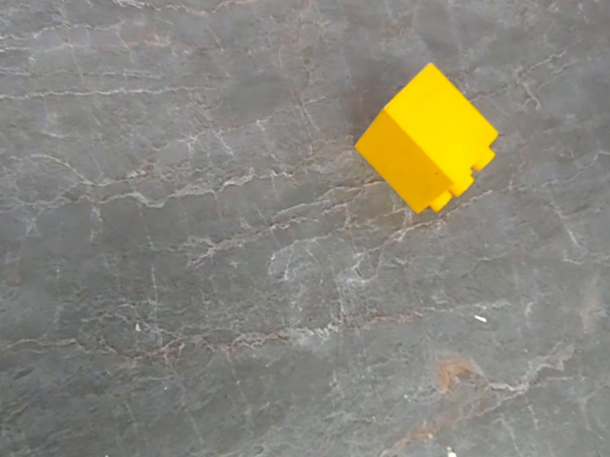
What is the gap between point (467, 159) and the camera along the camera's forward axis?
0.216 meters

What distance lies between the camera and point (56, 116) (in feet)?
0.675

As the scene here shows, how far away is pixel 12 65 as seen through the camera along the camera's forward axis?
20.6cm

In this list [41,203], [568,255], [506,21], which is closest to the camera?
[41,203]

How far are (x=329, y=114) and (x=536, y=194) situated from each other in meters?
0.103

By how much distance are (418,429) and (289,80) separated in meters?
0.142

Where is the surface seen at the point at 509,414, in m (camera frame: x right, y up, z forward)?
(0.081, -0.069, 0.224)

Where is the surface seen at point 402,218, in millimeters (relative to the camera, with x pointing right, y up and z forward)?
(40, 4, 236)

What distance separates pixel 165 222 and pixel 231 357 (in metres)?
0.053

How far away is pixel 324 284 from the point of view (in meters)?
0.217

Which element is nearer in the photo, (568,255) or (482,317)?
(482,317)

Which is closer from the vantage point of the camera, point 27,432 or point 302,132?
point 27,432

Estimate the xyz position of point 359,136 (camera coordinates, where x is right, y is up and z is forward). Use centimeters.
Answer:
(2.3, 3.7, 24.3)

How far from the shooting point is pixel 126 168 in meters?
0.208

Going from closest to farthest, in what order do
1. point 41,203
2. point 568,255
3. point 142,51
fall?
1. point 41,203
2. point 142,51
3. point 568,255

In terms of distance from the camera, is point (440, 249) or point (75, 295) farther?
point (440, 249)

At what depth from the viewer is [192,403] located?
19.0 cm

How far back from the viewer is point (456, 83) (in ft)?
0.876

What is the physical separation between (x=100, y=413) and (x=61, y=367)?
0.063ft

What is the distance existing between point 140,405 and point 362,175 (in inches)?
4.78

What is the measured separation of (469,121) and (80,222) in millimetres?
152

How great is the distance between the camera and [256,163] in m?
0.224

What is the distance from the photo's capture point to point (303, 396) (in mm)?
202
